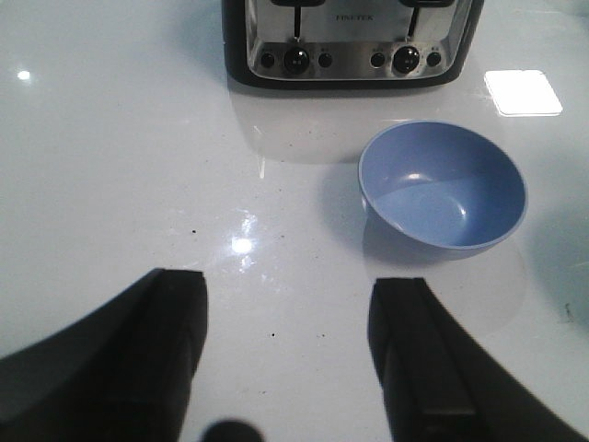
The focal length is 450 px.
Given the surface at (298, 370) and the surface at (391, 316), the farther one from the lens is the surface at (298, 370).
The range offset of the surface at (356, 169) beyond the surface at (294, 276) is 7.4 centimetres.
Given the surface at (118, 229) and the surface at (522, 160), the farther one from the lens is the surface at (522, 160).
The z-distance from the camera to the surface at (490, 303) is 36.4 centimetres.
